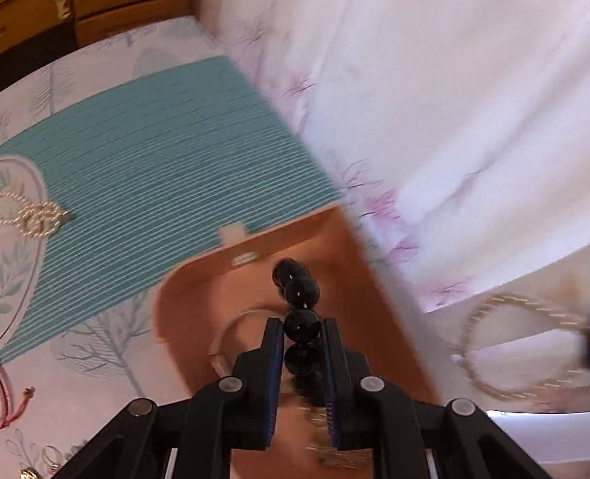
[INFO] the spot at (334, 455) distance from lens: 6.4 inches.
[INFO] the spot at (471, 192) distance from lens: 9.8 inches.
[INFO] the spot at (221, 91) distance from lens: 11.1 inches.
